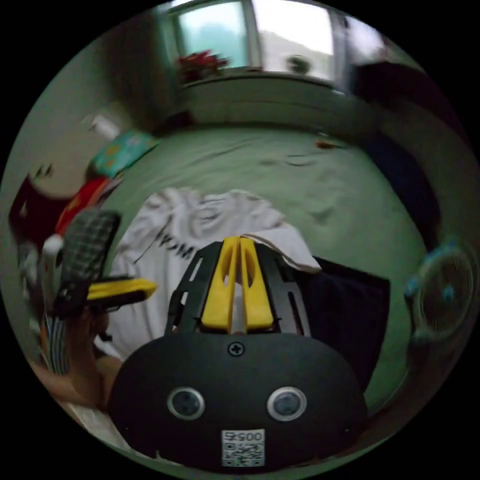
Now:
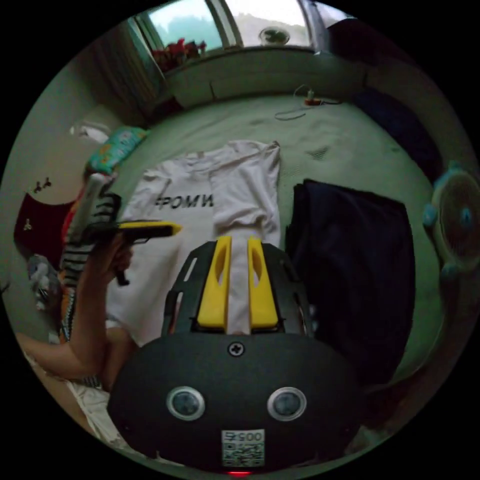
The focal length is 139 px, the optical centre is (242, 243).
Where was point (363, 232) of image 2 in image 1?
[342, 319]
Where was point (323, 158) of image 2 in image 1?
[325, 223]
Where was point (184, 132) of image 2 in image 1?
[193, 156]
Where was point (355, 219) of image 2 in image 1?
[338, 308]
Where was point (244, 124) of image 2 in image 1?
[254, 163]
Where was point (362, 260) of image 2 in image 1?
[335, 342]
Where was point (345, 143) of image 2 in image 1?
[349, 203]
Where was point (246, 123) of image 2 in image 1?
[256, 162]
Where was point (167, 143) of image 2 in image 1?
[174, 164]
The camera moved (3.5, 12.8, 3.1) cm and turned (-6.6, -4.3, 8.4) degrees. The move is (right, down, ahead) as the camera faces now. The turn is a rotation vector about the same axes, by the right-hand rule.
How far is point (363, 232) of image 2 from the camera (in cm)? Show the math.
Match in image 1: (342, 319)
Lens distortion: too large to triangulate
Depth ≈ 20.7 cm
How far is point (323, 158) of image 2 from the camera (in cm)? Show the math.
Match in image 1: (325, 223)
Lens distortion: too large to triangulate
Depth ≈ 40.0 cm
